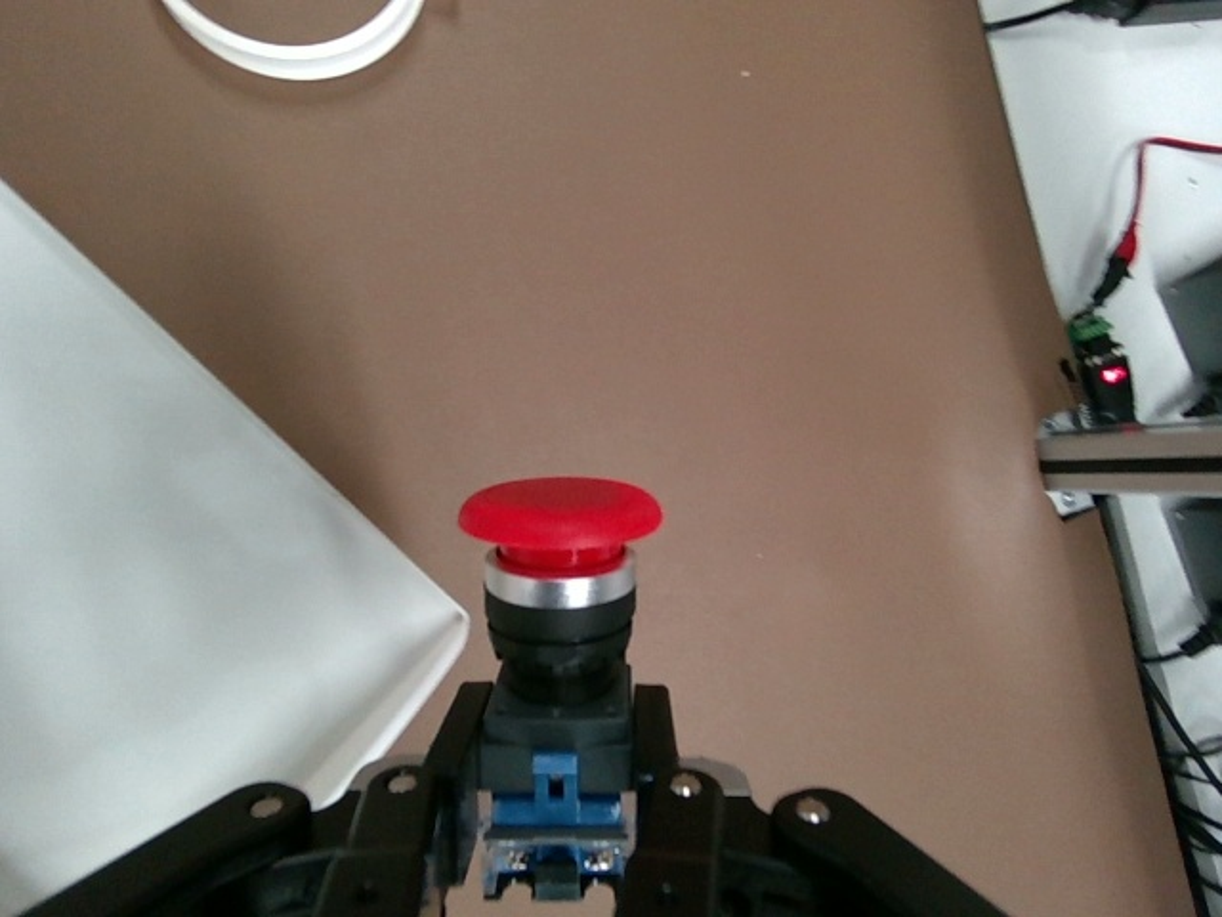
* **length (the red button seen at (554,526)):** 3.6 centimeters.
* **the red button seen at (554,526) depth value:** 13.1 centimeters.
